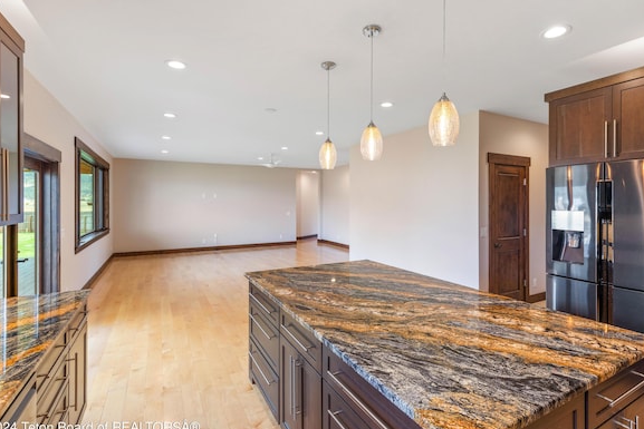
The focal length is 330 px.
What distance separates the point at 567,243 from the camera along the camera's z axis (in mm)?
2791

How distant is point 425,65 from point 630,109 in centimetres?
157

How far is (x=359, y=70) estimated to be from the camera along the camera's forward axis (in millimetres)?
2861

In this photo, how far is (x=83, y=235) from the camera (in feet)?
18.7

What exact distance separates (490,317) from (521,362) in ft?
1.52

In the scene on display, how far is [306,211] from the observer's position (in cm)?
1287

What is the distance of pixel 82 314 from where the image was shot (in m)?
2.03

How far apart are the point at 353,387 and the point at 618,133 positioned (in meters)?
2.82

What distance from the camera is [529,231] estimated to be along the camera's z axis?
451 centimetres

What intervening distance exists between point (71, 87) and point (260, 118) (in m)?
2.04

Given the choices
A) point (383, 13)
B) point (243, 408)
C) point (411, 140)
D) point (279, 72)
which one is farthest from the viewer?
point (411, 140)

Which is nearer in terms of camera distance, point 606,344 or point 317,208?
point 606,344

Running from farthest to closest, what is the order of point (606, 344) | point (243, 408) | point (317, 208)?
point (317, 208) > point (243, 408) > point (606, 344)

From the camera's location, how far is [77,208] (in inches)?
192

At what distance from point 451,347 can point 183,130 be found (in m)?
5.23

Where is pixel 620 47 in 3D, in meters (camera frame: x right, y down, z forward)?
(2.31, -1.30, 2.43)

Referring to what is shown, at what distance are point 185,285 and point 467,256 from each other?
461 centimetres

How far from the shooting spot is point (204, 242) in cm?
960

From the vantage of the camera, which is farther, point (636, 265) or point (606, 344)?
point (636, 265)

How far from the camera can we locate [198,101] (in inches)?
150

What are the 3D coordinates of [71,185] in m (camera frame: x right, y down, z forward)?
(-3.41, -0.40, 4.58)

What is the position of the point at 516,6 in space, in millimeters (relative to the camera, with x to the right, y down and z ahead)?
(1153, -1238, 1877)

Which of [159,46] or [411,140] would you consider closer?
[159,46]
